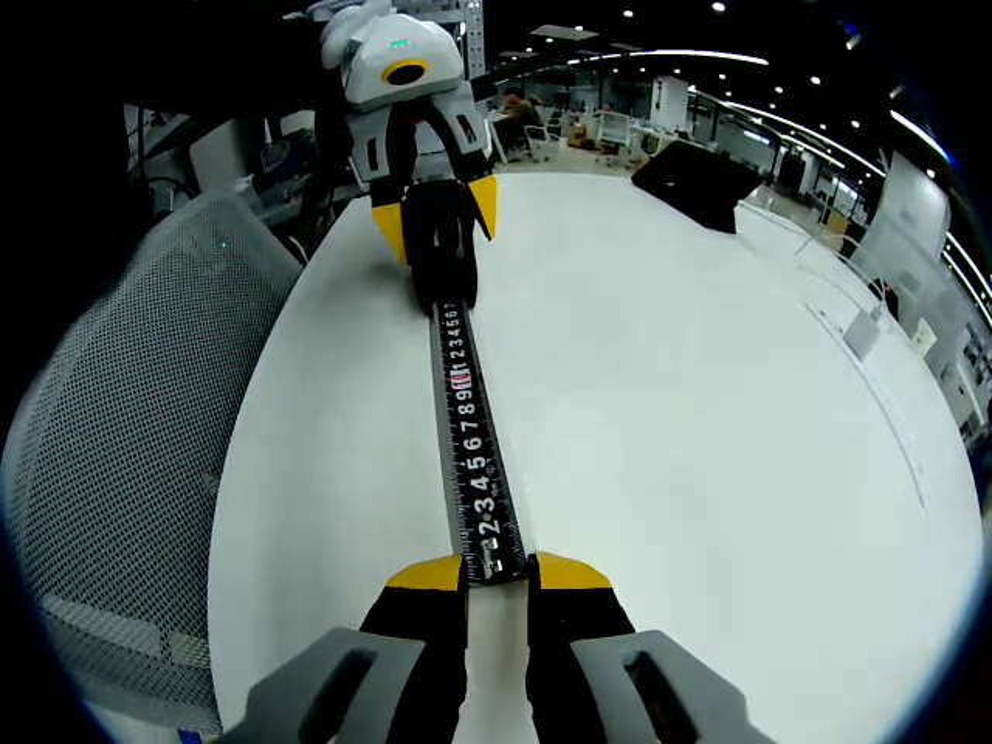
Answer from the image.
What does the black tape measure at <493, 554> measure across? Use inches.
0.9 in

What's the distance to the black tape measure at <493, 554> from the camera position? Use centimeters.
Approximately 11.6 cm.

